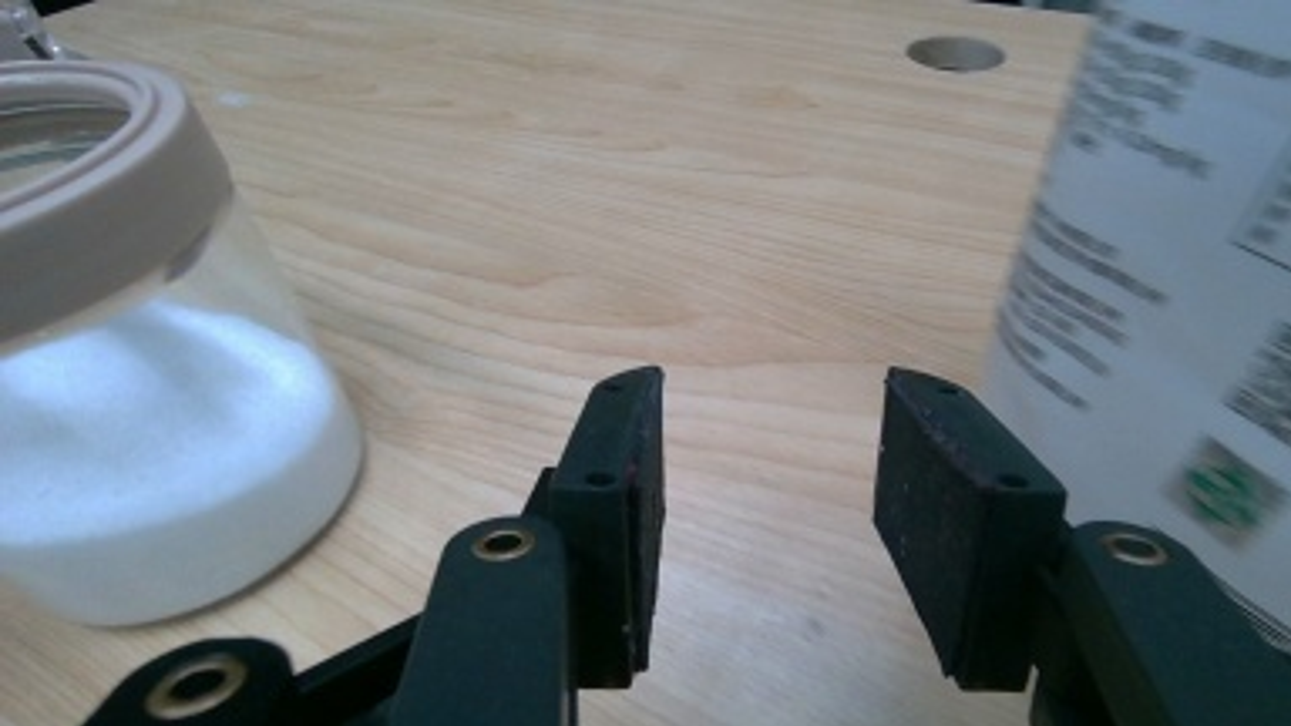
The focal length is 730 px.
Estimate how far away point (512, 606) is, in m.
0.06
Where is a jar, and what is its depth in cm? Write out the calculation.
Position in the image: (179, 435)
Endpoints: (181, 92), (181, 610)
Apparent span = 610 - 92 = 518 px
Physical span: about 10.5 cm
Depth = focal length * physical span / apparent span = 730 * 10.5 / 518 = 14.8 cm
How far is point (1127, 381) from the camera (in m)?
0.11
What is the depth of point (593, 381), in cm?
21.1
